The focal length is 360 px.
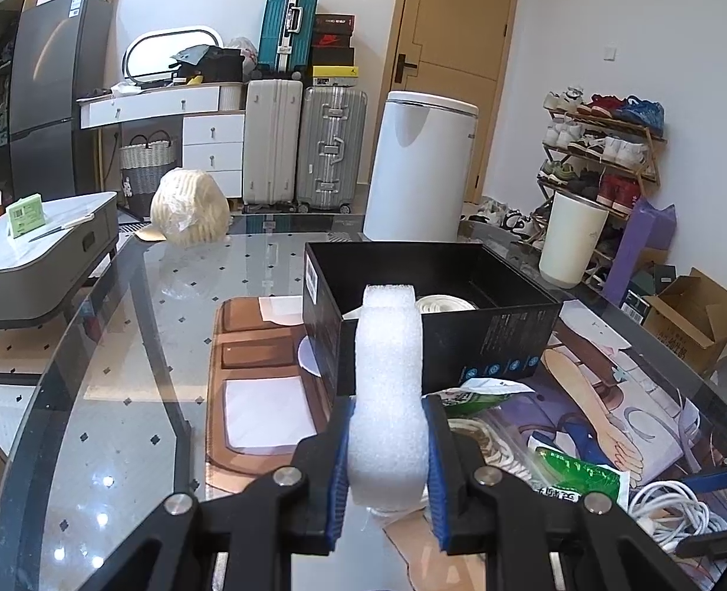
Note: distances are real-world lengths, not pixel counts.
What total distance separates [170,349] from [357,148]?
183.3cm

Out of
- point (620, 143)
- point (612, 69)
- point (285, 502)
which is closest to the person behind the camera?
point (285, 502)

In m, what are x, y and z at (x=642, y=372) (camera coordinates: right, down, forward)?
(0.298, 0.080, 0.298)

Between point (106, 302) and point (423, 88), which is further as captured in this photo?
point (423, 88)

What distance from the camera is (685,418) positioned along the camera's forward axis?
234mm

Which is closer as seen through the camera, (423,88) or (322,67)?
(322,67)

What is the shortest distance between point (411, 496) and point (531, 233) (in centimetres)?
216.5

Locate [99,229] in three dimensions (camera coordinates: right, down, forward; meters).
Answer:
(-0.811, -0.211, 0.883)

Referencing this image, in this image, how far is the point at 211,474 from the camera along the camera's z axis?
0.173 m

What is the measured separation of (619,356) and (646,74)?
6.113 ft

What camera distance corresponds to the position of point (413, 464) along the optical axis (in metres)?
0.097

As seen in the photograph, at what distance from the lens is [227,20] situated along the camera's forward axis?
1622mm

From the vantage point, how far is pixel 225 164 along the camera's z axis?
178.0 cm

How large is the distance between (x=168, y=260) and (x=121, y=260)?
0.250ft

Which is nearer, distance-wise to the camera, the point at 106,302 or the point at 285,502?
the point at 285,502

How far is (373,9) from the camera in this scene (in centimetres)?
183.2

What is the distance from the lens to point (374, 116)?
2263 millimetres

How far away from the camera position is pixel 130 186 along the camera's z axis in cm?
174.4

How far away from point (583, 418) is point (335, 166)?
187.0 cm

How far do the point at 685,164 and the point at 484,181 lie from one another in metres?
1.699

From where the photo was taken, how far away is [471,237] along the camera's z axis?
0.613m

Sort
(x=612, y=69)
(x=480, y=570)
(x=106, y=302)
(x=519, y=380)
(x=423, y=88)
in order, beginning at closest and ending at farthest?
1. (x=480, y=570)
2. (x=519, y=380)
3. (x=106, y=302)
4. (x=612, y=69)
5. (x=423, y=88)

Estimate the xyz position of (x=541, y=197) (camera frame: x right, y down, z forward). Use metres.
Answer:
(1.134, -0.644, 2.078)
